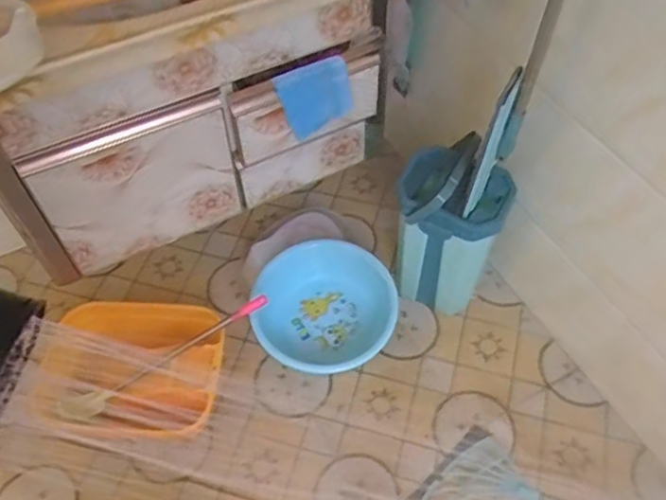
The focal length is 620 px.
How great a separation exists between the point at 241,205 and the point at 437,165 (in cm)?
42.5

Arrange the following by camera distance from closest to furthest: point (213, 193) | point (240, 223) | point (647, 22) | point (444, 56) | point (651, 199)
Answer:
point (647, 22) → point (651, 199) → point (213, 193) → point (444, 56) → point (240, 223)

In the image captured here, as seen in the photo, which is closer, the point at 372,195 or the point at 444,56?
the point at 444,56

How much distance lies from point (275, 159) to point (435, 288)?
1.678 ft

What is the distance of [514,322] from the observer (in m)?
1.520

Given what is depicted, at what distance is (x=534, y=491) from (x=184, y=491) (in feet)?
2.358

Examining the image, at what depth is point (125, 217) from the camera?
3.857 ft

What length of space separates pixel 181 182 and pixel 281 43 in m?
0.321

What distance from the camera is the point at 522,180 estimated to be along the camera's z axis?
128.4cm

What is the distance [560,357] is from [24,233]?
3.899 feet

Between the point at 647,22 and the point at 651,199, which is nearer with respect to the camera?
the point at 647,22

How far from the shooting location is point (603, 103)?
104.0cm

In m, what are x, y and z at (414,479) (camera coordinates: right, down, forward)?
(0.175, 0.491, 1.319)

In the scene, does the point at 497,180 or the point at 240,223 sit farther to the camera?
the point at 240,223

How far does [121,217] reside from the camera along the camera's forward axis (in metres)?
1.172

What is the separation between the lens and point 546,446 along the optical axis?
1351 mm

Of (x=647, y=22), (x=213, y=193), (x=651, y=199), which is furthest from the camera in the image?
(x=213, y=193)

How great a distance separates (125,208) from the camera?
45.67 inches

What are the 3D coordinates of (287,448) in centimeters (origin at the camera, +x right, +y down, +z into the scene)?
(-10.2, 43.9, 136.6)

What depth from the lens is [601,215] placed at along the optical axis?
1.160m

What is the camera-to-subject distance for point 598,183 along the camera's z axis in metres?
1.120

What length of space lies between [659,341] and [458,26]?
2.678 feet

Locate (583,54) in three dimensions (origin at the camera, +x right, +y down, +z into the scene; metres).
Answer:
(0.423, -0.330, 1.041)
